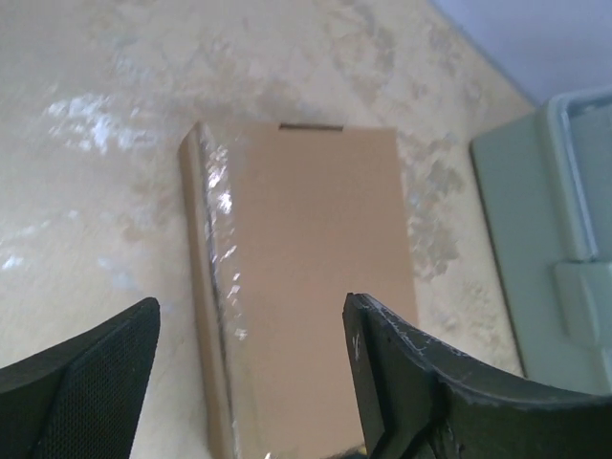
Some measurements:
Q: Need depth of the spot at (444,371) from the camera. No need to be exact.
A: Roughly 3 inches.
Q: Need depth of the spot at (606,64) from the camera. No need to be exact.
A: Roughly 22 inches.
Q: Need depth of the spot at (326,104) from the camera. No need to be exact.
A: Roughly 16 inches.
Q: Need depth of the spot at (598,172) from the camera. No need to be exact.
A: Roughly 16 inches.
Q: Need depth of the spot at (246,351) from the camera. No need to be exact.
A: Roughly 11 inches.
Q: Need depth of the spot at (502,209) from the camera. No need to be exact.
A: Roughly 20 inches.
